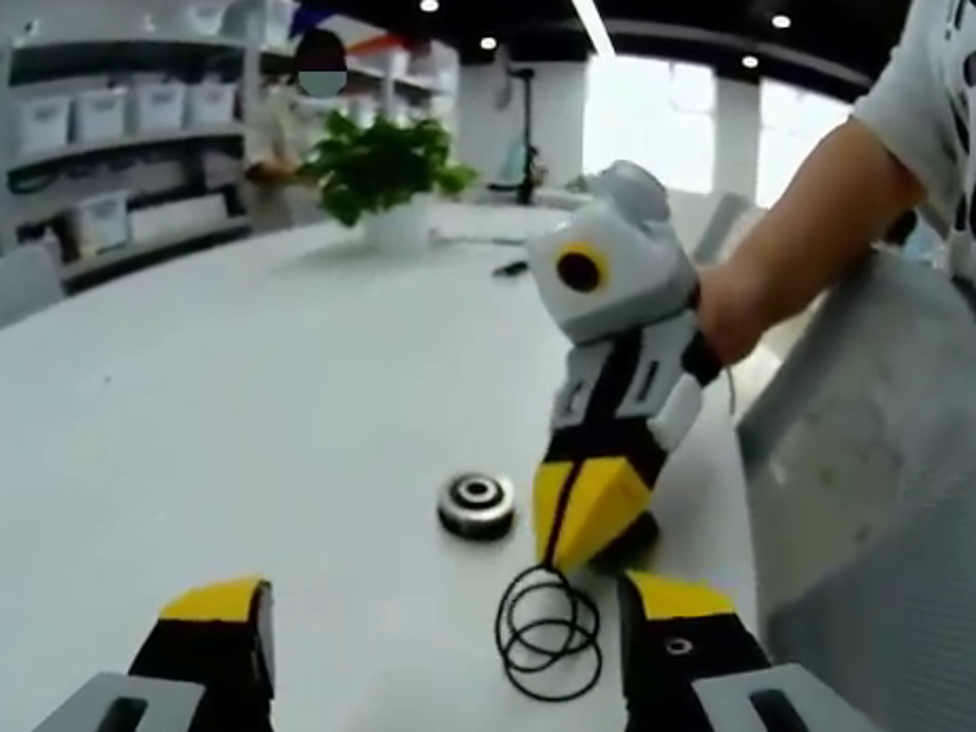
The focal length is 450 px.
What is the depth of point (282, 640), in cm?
16.8
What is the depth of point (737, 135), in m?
3.54
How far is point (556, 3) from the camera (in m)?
3.33
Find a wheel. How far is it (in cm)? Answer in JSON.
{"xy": [478, 505], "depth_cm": 23.0}
